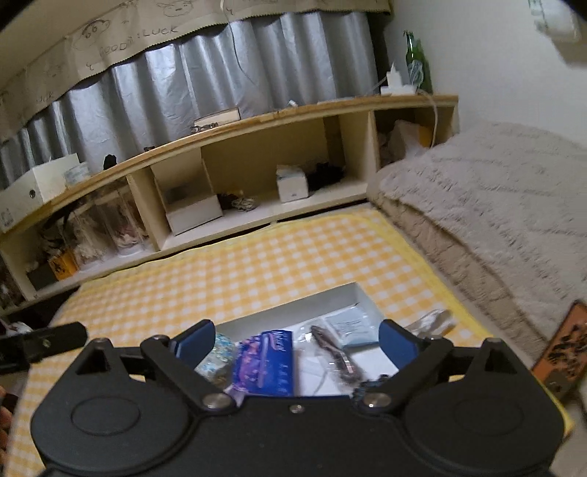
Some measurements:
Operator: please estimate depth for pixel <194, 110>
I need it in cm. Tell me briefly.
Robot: Approximately 83.8 centimeters.
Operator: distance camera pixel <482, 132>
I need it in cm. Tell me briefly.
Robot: The depth is 48.0 centimeters.
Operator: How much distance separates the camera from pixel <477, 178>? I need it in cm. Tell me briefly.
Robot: It's 41.5 centimeters away.
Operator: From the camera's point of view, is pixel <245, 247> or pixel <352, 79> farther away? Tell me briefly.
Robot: Looks like pixel <352, 79>.
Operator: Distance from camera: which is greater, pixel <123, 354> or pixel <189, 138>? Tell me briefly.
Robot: pixel <189, 138>
